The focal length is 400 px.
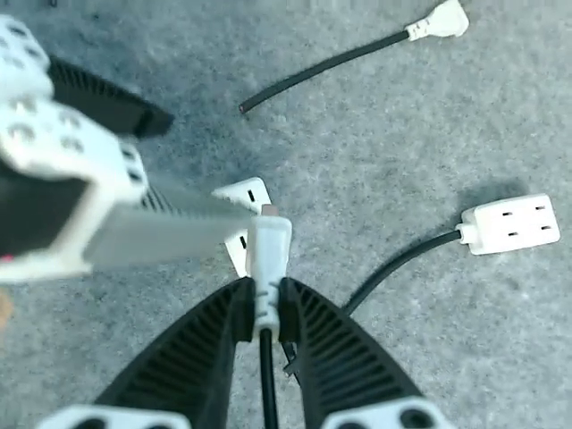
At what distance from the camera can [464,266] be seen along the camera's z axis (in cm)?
23.8

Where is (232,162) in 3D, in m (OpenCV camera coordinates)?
(-0.036, -0.030, 0.231)

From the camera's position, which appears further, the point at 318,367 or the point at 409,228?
the point at 409,228

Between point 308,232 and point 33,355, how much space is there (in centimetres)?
15.3

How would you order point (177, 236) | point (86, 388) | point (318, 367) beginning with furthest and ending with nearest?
point (86, 388)
point (177, 236)
point (318, 367)

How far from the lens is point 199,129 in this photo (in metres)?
0.23

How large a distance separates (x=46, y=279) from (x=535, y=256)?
0.28 m

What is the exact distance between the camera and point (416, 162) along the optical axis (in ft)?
0.80

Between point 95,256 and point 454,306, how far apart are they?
191mm

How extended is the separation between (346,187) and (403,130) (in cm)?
5.2

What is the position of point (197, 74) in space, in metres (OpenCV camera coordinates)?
(-0.058, -0.083, 0.238)

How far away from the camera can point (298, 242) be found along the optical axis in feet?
0.74

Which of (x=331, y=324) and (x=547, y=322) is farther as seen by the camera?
(x=547, y=322)

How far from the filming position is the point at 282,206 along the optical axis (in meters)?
0.23

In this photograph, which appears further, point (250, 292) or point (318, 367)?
point (250, 292)

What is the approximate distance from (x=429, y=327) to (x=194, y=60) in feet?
0.68

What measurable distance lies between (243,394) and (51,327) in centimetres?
10.3

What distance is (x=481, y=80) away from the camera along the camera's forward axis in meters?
0.26

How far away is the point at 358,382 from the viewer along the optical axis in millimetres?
86

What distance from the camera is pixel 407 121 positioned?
24.9 centimetres

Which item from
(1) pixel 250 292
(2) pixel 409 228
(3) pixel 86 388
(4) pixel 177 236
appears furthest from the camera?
(2) pixel 409 228

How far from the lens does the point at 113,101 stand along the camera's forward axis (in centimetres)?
14.7

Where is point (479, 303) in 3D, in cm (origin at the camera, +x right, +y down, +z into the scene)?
(10.7, 5.2, 23.6)
